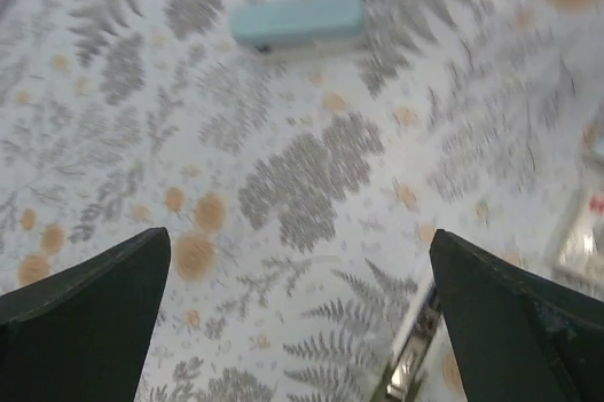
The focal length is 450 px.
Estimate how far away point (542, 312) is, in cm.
8.2
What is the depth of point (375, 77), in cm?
36.0
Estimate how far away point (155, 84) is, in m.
0.425
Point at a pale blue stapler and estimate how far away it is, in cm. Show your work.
Location: (318, 21)
Edges: (232, 33), (364, 12)
Apparent size = sqrt((364 - 232)^2 + (33 - 12)^2) = 134 px
Real size ≈ 10.2 cm
Distance from the camera = focal length * real size / apparent size = 450 * 10.2 / 134 = 34.3 cm
